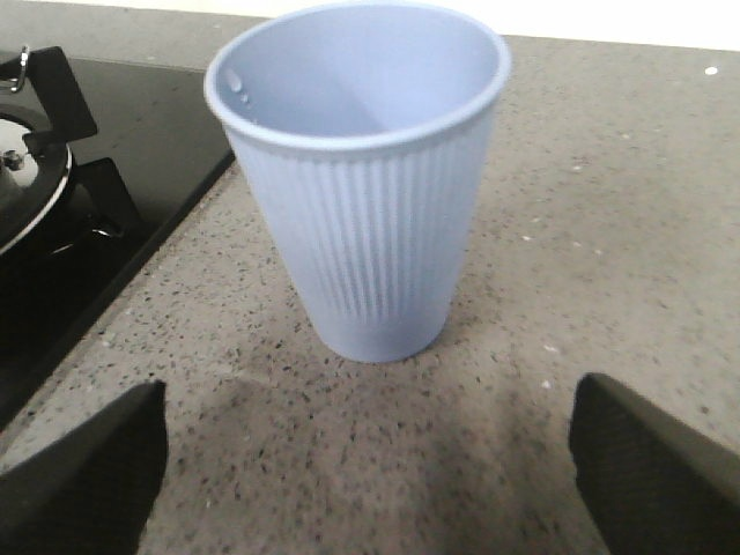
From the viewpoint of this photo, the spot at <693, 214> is 25.9cm away.
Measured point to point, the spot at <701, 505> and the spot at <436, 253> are 10.5cm apart.
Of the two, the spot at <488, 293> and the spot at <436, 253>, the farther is the spot at <488, 293>.
